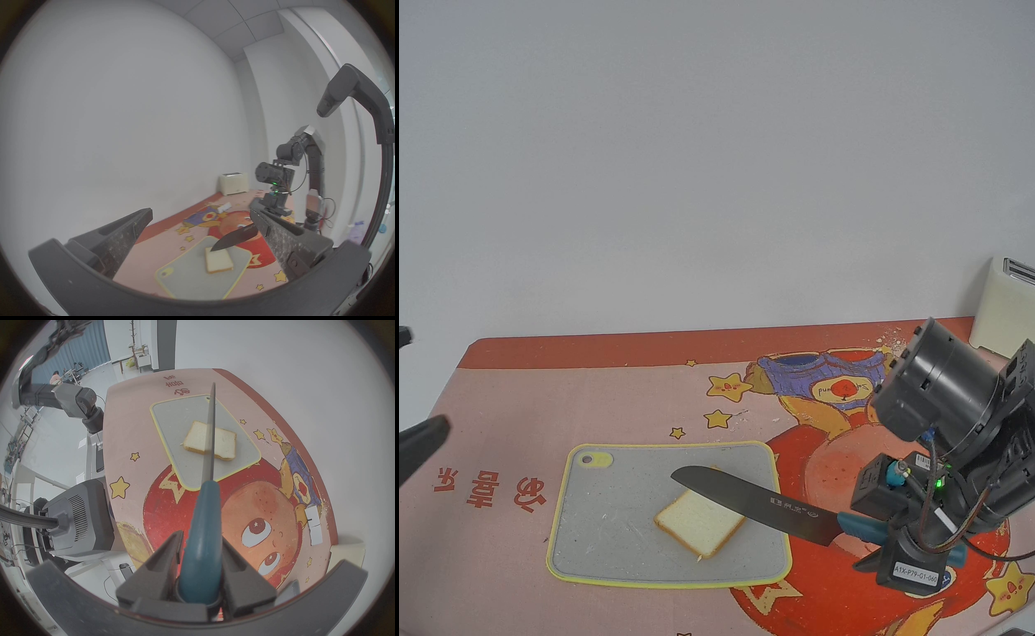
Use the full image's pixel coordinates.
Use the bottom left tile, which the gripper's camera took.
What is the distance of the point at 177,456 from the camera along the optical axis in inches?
7.96

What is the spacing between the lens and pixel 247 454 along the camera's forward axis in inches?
8.93

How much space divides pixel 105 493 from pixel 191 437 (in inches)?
9.50

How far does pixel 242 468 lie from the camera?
0.212 meters

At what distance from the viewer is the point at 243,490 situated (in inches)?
7.86

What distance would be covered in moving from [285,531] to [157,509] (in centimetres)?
27.3

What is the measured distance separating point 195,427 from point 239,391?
1.041 feet

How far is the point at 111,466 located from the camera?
18.0cm

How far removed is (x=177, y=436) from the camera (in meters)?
0.218

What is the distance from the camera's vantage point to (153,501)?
0.563 ft

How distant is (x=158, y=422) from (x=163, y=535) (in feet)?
0.774

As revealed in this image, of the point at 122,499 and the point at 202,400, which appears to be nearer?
the point at 122,499

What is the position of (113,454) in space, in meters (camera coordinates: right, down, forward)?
(-0.178, -0.049, 0.189)

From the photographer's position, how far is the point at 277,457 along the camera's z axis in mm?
244

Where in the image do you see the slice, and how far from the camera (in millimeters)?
(224, 443), 212 millimeters

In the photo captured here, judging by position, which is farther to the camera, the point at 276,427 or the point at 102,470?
the point at 276,427

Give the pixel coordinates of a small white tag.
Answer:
(315, 522)

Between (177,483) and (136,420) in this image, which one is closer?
(177,483)

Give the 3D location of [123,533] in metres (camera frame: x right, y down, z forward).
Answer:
(-0.126, 0.095, 0.146)
